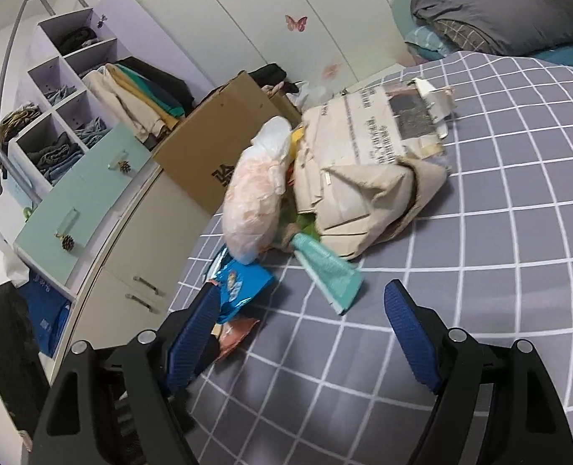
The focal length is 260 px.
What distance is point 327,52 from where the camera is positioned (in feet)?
3.90

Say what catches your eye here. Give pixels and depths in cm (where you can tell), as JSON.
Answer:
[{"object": "teal packet", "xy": [330, 277], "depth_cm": 16.5}, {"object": "grey quilt", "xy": [506, 13]}, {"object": "blue snack bag", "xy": [242, 285], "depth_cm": 19.4}]

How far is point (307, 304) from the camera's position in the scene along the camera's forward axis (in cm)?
17.5

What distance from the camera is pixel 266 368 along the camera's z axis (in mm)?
159

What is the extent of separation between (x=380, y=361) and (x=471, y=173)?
14.0 cm

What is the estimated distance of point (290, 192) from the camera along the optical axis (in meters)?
0.22

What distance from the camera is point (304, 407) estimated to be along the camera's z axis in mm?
125

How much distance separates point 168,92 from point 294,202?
123.1cm

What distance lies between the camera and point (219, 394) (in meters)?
0.17

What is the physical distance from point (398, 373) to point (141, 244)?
918mm

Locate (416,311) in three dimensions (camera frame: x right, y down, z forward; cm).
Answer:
(4.8, 3.0, 8.5)

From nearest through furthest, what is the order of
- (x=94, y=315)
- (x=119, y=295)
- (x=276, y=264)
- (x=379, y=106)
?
(x=379, y=106) → (x=276, y=264) → (x=94, y=315) → (x=119, y=295)

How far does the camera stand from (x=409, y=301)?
0.09 metres

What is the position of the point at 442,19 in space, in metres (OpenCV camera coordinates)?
(0.635, -0.876, 0.637)

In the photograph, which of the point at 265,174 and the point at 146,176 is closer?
the point at 265,174

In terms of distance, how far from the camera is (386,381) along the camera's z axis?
0.358ft

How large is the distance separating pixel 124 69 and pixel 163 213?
818 millimetres

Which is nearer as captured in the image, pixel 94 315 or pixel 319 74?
pixel 94 315
